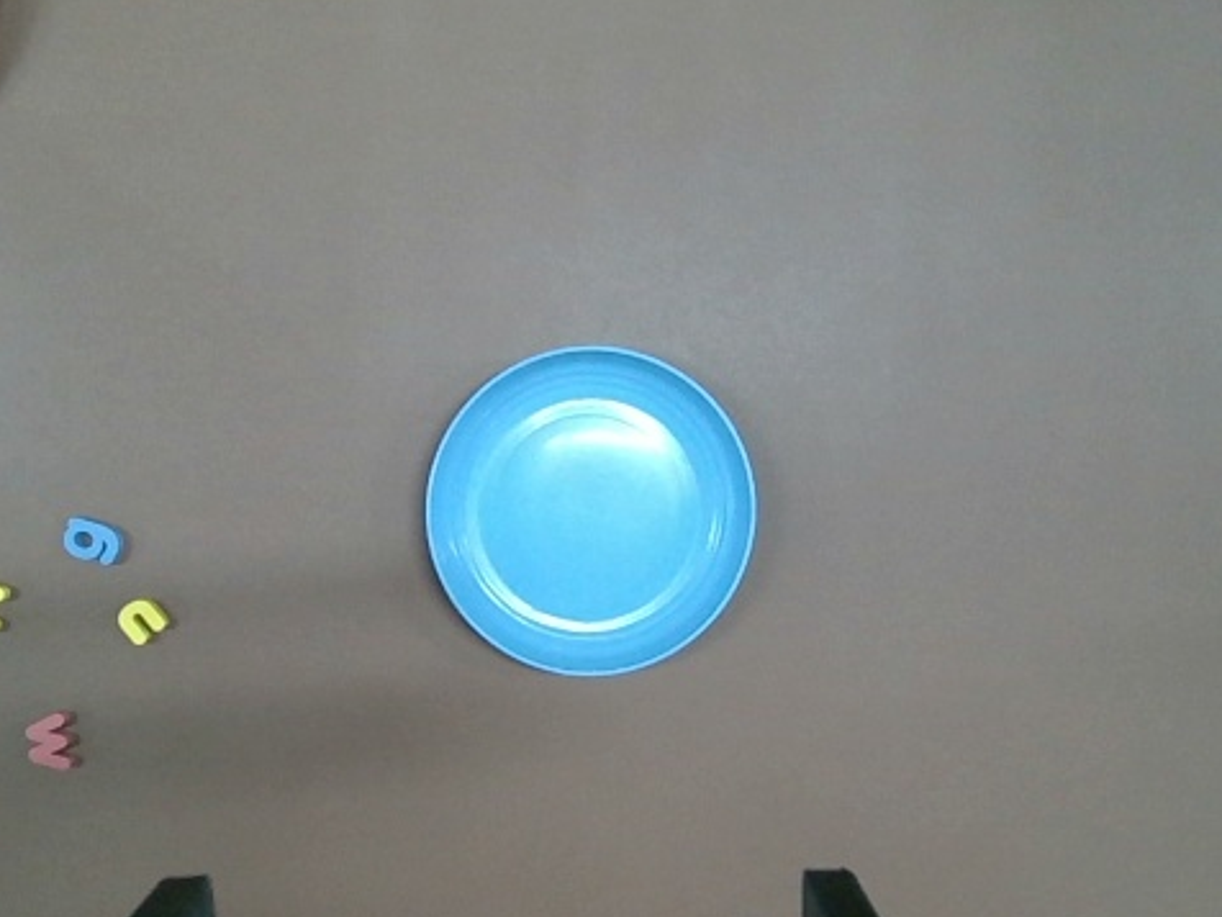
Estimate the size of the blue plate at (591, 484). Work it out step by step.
True span ≈ 19.7 cm
Opposite edges: (427, 511), (756, 511)
Apparent span = 756 − 427 = 329 px
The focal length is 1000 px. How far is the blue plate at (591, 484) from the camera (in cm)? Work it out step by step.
Depth = focal length × true span / apparent span = 1000 × 19.7 / 329 = 59.9 cm
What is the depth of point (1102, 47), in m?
0.608
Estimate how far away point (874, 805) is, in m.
0.647
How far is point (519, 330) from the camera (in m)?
0.605
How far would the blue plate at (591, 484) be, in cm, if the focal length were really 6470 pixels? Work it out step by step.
Depth = focal length × true span / apparent span = 6470 × 19.7 / 329 = 387.4 cm
